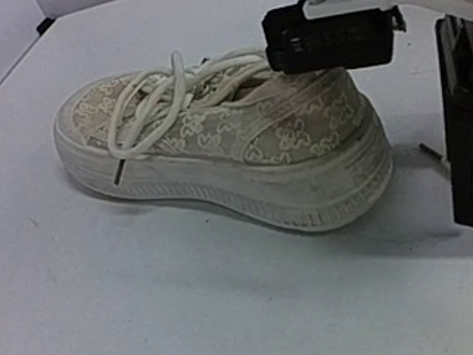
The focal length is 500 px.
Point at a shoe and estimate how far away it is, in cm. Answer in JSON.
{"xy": [282, 149], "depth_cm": 23.9}
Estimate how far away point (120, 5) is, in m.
0.578
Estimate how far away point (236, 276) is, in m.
0.266
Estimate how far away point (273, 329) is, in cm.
24.0
